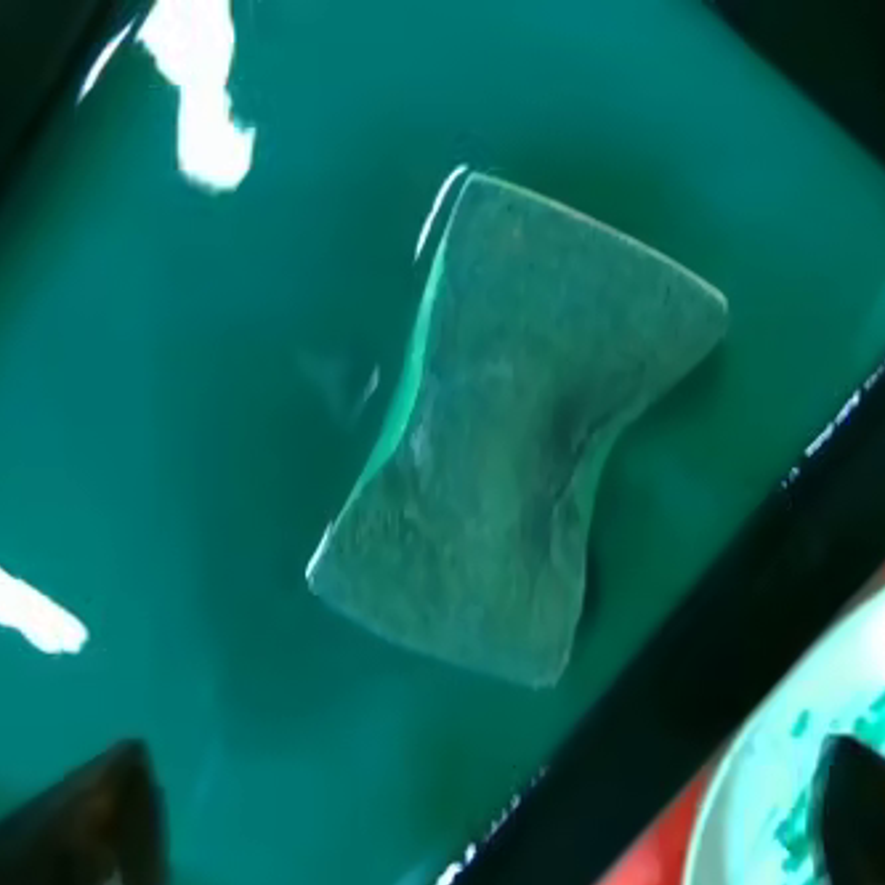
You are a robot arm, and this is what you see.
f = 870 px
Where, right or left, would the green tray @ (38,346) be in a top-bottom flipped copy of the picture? Left.
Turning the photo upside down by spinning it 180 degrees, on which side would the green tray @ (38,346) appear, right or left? Right.
